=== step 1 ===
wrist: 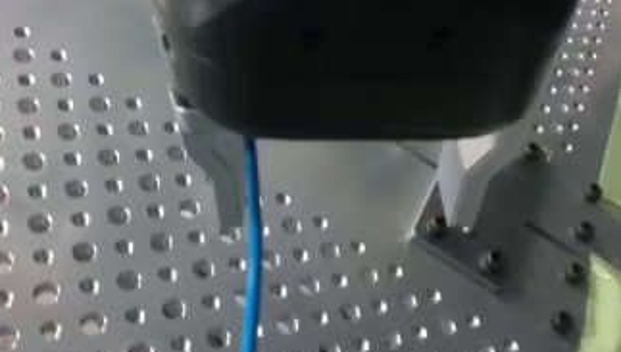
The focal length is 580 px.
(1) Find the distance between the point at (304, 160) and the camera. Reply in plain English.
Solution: It's roughly 276 mm from the lens.
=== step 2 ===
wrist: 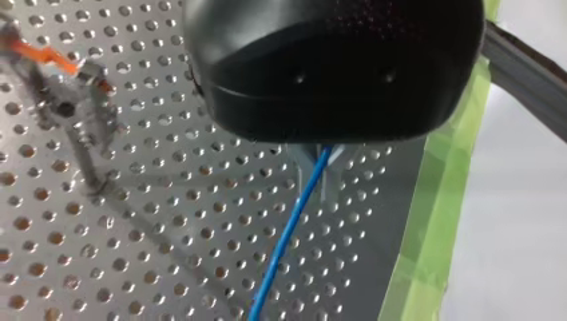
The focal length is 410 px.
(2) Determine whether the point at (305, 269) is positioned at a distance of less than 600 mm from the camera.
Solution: Yes.
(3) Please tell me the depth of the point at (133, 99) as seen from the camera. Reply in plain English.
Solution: Estimated at 279 mm.
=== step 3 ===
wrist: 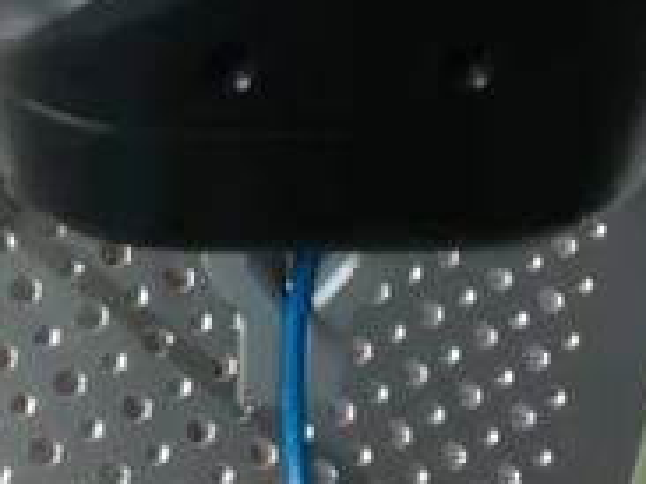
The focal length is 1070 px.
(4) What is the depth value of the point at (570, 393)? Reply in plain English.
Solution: Depth: 354 mm.
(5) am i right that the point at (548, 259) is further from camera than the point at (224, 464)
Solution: Yes.
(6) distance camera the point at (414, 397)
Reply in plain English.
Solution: Looks like 330 mm.
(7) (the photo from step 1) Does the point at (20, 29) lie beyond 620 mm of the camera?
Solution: No.
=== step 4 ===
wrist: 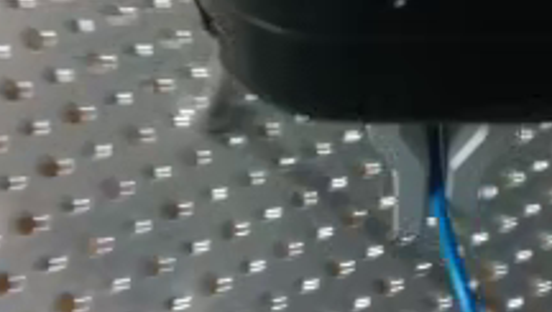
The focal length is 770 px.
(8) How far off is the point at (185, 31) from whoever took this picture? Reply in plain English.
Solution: 289 mm from the camera.
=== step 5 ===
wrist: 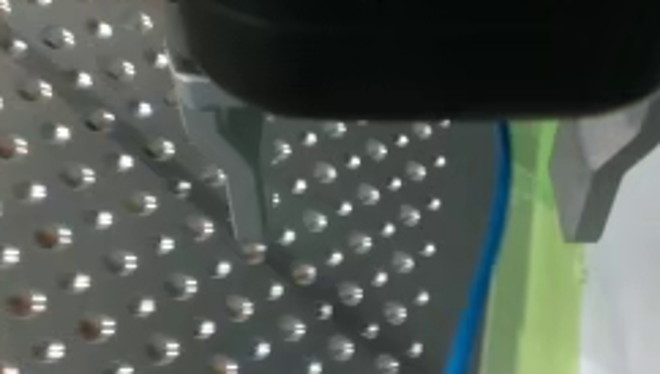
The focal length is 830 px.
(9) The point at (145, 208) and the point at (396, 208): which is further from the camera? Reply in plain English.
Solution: That's the point at (396, 208).
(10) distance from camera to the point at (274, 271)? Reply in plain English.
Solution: It's 271 mm away.
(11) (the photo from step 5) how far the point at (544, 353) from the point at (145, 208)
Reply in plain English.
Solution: Just about 172 mm.
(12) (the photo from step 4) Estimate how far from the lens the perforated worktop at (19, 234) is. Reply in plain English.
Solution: That's 257 mm.
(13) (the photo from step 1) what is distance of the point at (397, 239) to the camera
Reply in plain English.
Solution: Maybe 269 mm.
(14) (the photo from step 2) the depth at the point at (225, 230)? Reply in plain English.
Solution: Approximately 281 mm.
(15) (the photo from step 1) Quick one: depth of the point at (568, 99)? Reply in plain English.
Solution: About 370 mm from the camera.
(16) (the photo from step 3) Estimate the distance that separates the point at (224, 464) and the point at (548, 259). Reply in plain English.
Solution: Approximately 131 mm.
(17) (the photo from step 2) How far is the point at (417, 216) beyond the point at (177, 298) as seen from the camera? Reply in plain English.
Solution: The gap is 83 mm.
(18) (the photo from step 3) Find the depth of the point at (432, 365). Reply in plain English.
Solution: I'd say 335 mm.
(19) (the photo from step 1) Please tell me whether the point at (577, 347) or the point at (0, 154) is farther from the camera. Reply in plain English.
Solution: I'd go with the point at (577, 347).
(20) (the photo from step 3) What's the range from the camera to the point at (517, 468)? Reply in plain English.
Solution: The point at (517, 468) sits about 340 mm away.
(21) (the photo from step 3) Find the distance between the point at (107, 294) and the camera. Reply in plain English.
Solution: I'd estimate 296 mm.
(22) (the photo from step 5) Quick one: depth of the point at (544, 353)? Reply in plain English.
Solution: 331 mm from the camera.
